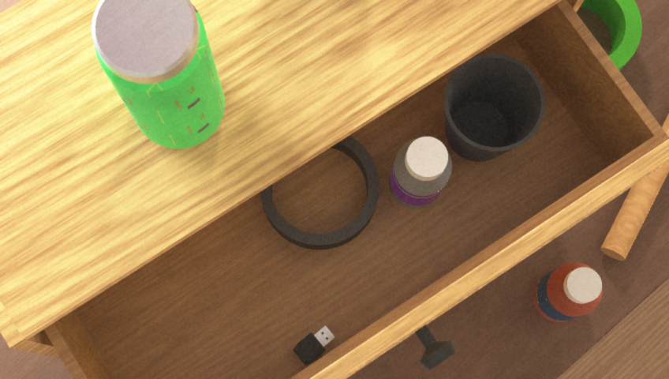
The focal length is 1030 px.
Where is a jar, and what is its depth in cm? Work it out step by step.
Position in the image: (161, 68)
Edges: (111, 83), (212, 54)
Apparent size = sqrt((212 - 111)**2 + (83 - 54)**2) = 105 px
Real size ~ 5.8 cm
Depth = focal length * real size / apparent size = 1030 * 5.8 / 105 = 56.9 cm
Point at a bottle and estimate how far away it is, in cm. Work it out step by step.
Position in the image: (568, 292)
Edges: (556, 269), (579, 315)
Apparent size = sqrt((579 - 556)**2 + (315 - 269)**2) = 51 px
Real size ~ 4.5 cm
Depth = focal length * real size / apparent size = 1030 * 4.5 / 51 = 90.9 cm
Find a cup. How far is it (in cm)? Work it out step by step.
Position in the image: (491, 106)
Edges: (494, 54), (494, 157)
Apparent size = 157 - 54 = 103 px
Real size ~ 7.7 cm
Depth = focal length * real size / apparent size = 1030 * 7.7 / 103 = 77.0 cm
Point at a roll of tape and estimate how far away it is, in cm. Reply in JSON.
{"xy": [345, 232], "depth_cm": 79.4}
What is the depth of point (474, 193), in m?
0.83
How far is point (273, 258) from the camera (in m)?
0.81
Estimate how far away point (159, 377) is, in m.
0.79
